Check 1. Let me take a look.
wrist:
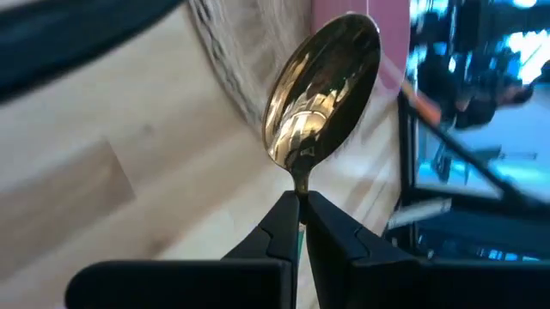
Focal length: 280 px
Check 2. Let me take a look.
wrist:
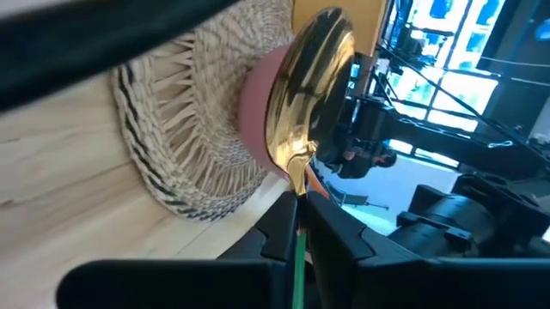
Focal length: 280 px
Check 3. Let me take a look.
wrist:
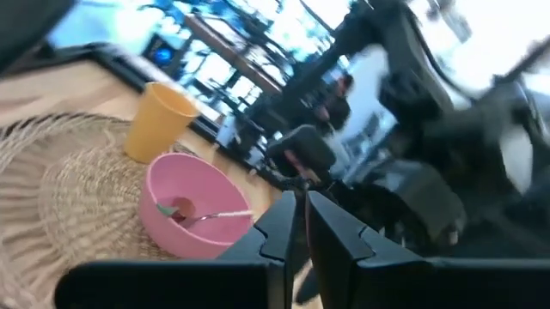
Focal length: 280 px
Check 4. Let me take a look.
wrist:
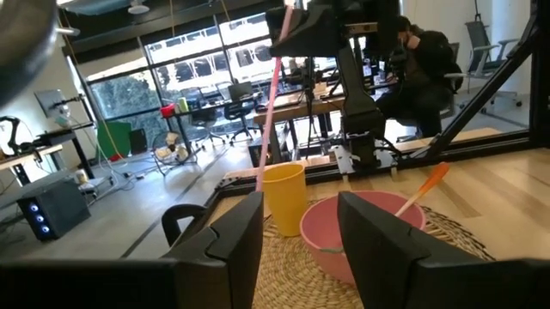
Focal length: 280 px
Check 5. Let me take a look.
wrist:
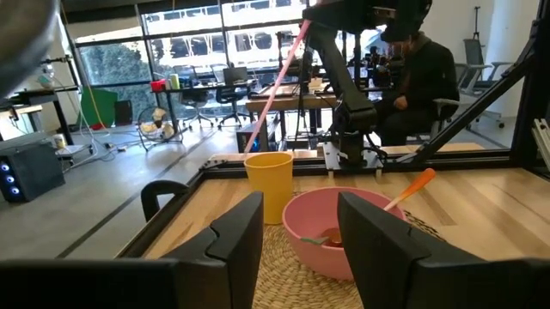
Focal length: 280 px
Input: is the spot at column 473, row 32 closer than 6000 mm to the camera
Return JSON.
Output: {"answer": true}
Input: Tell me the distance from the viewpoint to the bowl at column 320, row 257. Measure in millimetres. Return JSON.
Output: {"answer_mm": 302}
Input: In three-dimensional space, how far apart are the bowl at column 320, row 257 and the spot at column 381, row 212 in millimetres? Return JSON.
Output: {"answer_mm": 237}
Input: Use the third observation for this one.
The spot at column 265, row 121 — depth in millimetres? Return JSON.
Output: {"answer_mm": 639}
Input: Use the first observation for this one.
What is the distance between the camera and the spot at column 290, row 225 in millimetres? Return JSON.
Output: {"answer_mm": 75}
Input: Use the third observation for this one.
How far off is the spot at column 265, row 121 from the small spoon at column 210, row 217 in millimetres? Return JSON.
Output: {"answer_mm": 298}
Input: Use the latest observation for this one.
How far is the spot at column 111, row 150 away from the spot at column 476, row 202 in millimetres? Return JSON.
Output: {"answer_mm": 4616}
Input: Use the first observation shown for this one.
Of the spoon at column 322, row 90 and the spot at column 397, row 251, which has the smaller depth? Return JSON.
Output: {"answer": "spot at column 397, row 251"}
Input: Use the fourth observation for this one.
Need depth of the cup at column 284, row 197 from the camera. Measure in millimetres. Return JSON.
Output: {"answer_mm": 449}
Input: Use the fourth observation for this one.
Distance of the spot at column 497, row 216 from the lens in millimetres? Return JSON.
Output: {"answer_mm": 413}
